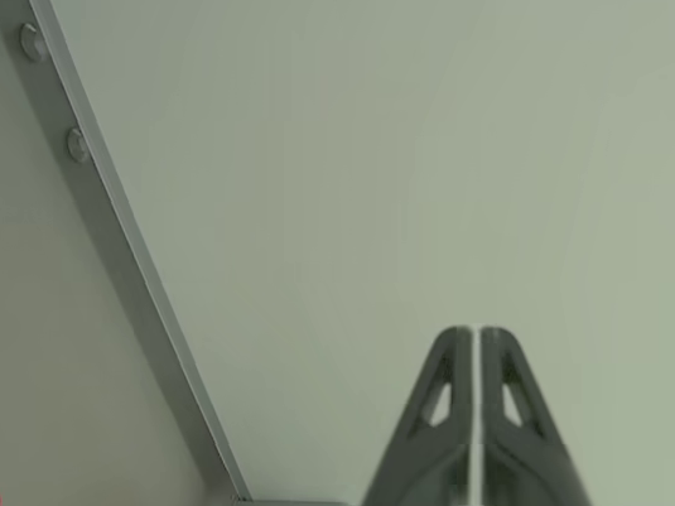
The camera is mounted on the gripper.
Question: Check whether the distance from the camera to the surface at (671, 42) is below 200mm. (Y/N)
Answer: N

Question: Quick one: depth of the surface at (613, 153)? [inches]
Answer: 21.1in

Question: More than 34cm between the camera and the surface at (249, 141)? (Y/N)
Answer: Y

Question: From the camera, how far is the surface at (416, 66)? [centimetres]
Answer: 55.7cm

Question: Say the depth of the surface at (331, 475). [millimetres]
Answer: 883mm

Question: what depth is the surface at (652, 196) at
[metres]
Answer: 0.541m

